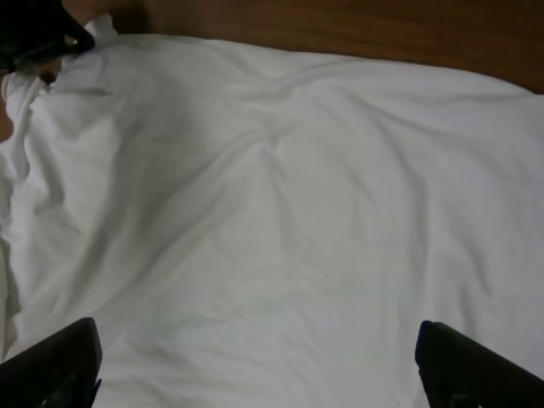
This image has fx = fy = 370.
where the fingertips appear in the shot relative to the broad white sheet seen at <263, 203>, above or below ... below
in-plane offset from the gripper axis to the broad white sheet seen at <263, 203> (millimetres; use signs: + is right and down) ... (-5, 79)
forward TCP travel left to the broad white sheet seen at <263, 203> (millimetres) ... 257
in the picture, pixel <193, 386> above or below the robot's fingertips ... below
